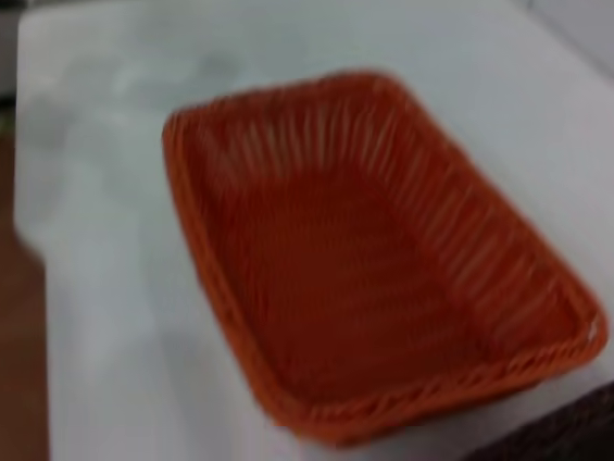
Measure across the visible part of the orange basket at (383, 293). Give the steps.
True size ~ 20.1 cm
Opposite edges: (207, 297), (502, 199)
Apparent size = sqrt((502 - 207)**2 + (297 - 199)**2) = 311 px
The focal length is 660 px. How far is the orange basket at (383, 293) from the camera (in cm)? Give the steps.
Distance from the camera = focal length * true size / apparent size = 660 * 20.1 / 311 = 42.7 cm
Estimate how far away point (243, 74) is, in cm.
70.5
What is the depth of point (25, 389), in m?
1.249
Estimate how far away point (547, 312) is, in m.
0.381
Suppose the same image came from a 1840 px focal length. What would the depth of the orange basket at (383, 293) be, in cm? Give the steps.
Distance from the camera = focal length * true size / apparent size = 1840 * 20.1 / 311 = 118.9 cm
